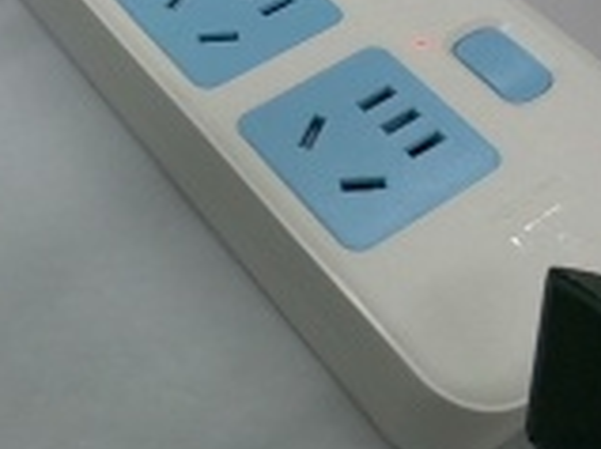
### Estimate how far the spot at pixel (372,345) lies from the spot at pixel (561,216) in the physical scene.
4.0 centimetres

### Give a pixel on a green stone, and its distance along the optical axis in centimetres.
No green stone in view, so I can't say.

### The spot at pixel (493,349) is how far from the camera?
13.1 centimetres

